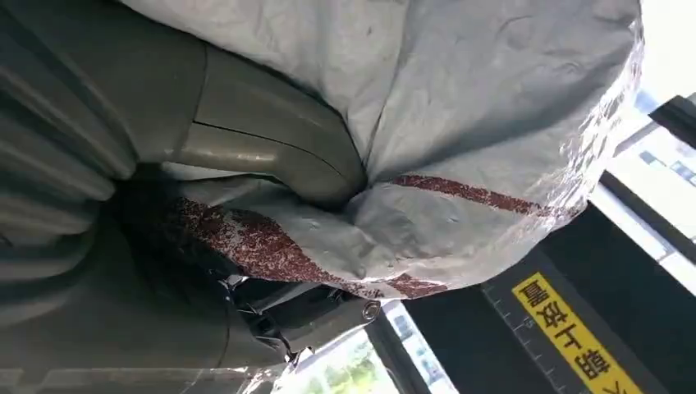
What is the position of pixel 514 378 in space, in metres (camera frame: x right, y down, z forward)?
(0.111, 0.121, 0.236)

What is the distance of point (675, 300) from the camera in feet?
0.735

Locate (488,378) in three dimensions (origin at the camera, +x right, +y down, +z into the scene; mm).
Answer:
(96, 123, 242)

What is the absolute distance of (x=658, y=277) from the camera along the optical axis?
0.232m

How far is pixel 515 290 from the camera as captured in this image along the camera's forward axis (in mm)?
258

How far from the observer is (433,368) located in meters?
2.711

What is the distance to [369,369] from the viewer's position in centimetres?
285.0

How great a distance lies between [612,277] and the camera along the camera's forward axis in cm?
24.0

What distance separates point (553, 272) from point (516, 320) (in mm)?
44

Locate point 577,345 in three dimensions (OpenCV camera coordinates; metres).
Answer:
(0.149, 0.096, 0.230)

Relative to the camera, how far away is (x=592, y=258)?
0.249 m

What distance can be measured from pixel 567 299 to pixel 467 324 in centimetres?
7.0

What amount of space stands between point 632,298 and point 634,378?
0.049 meters

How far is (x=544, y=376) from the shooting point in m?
0.230

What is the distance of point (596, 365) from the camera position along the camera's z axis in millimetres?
222

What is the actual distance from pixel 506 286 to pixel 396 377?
111.49 inches
